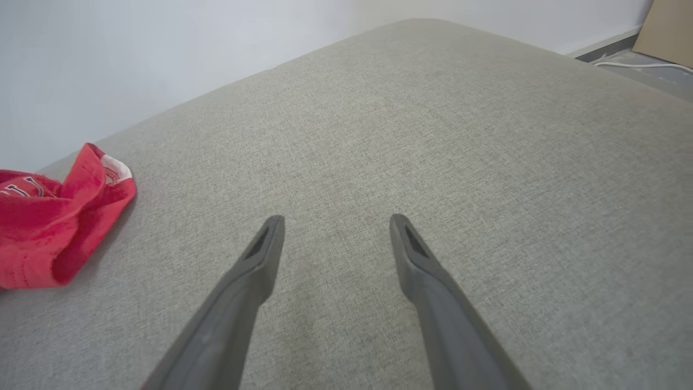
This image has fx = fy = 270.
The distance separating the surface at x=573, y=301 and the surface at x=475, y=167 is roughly 0.076 meters.
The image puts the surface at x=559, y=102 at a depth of 0.171 meters.
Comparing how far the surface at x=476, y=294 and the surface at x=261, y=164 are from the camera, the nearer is the surface at x=476, y=294.
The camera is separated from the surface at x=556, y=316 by 0.099 meters.
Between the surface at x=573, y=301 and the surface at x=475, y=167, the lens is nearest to the surface at x=573, y=301.
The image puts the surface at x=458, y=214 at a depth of 0.132 meters.
